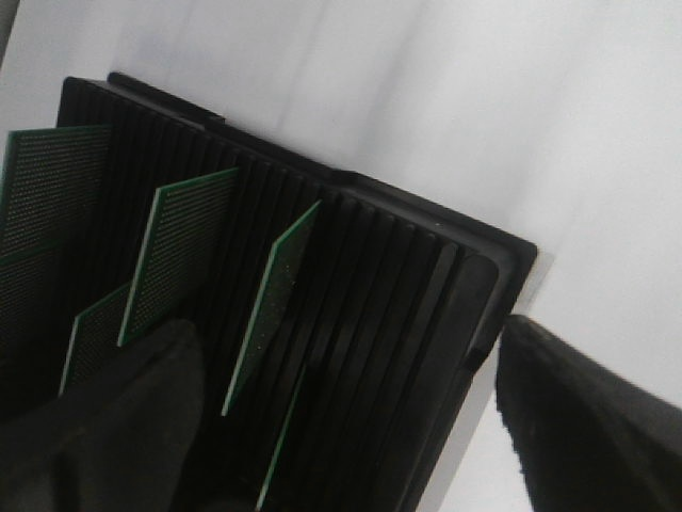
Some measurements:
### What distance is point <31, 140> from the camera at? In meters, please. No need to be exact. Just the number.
0.22

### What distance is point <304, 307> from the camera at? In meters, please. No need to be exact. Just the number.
0.23

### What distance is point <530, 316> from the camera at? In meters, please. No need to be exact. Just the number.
0.22

